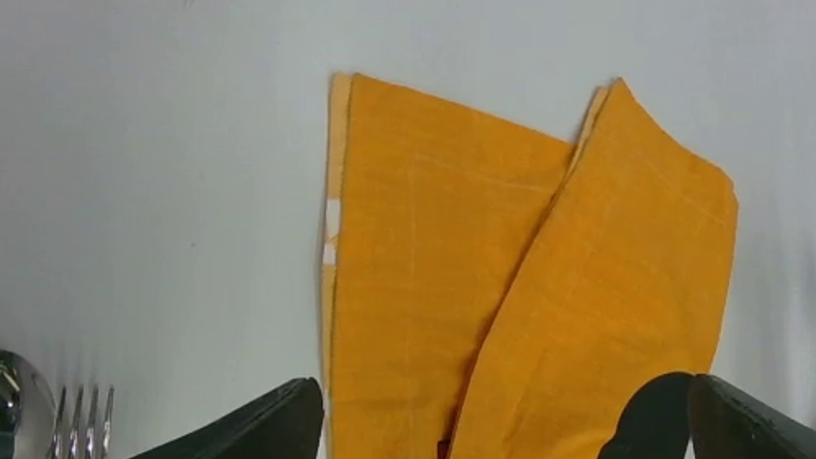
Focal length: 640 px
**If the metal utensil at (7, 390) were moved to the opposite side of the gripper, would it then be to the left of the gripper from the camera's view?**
no

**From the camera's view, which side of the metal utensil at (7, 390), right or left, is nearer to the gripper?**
right

